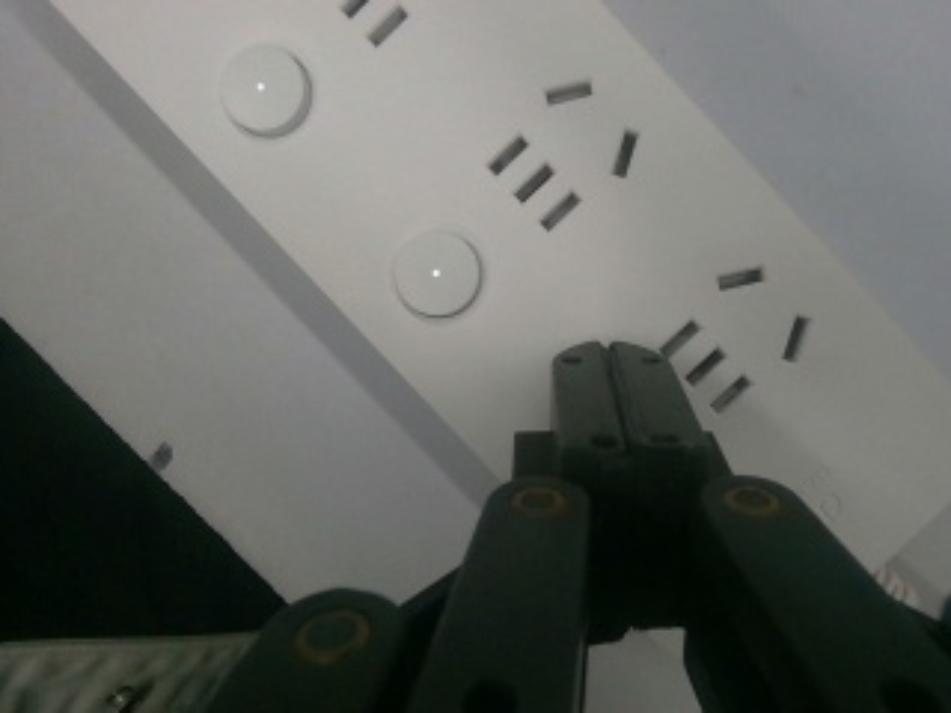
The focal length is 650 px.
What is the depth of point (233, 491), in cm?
14.4
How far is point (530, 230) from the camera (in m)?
0.108
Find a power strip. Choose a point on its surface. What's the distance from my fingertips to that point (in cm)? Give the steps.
Where the fingertips would meet: pixel (588, 393), depth ~ 11.2 cm
Power strip: pixel (462, 147), depth ~ 10.7 cm
Forward = object depth - fingertip depth = 10.7 - 11.2 = -0.5 cm
Right of the fingertips ~ -2.1 cm
Down from the fingertips ~ -4.1 cm
Distance = sqrt(forward**2 + right**2 + down**2) = sqrt((-0.5)**2 + (-2.1)**2 + (-4.1)**2) = 4.6 cm
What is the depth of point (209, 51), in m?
0.108
